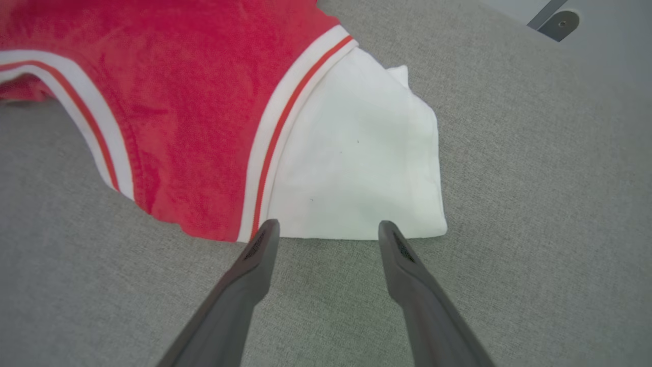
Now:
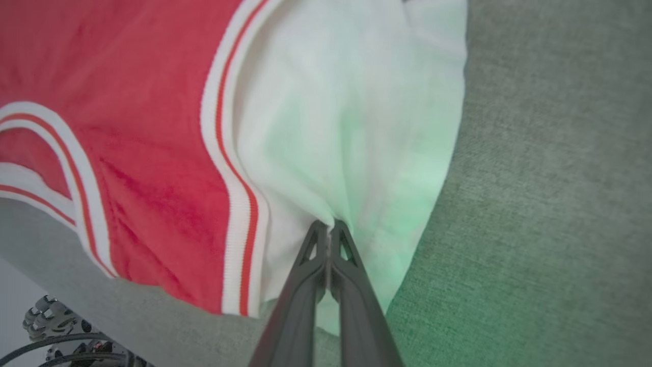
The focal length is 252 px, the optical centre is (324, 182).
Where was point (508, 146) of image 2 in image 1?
[323, 344]
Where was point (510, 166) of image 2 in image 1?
[323, 356]
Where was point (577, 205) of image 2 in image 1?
out of view
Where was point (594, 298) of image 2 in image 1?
out of view
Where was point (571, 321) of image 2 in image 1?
out of view
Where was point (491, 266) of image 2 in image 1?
out of view
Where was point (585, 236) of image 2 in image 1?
out of view
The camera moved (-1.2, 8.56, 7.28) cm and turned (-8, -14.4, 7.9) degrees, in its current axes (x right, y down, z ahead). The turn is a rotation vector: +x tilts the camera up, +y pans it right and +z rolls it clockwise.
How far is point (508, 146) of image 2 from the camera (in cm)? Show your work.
In image 1: (323, 344)
Lens distortion: small
With the camera's turn undone = (323, 344) rotated by (8, 14.4, -7.9) degrees = (405, 298)
Shift in y = 298 - 146 = 152 px
Pixels from centre = 298 - 182 = 116 px
Depth = (focal length * move down - pixels from centre * move ahead) / shift = (252 * 8.56 - 116 * 7.28) / 152 = (2157.12 - 844.48) / 152 = 1312.64 / 152 = 8.6 cm
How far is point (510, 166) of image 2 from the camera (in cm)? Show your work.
In image 1: (323, 356)
Lens distortion: small
With the camera's turn undone = (323, 356) rotated by (8, 14.4, -7.9) degrees = (406, 308)
Shift in y = 308 - 166 = 142 px
Pixels from centre = 308 - 182 = 126 px
Depth = (focal length * move down - pixels from centre * move ahead) / shift = (252 * 8.56 - 126 * 7.28) / 142 = (2157.12 - 917.28) / 142 = 1239.84 / 142 = 8.7 cm
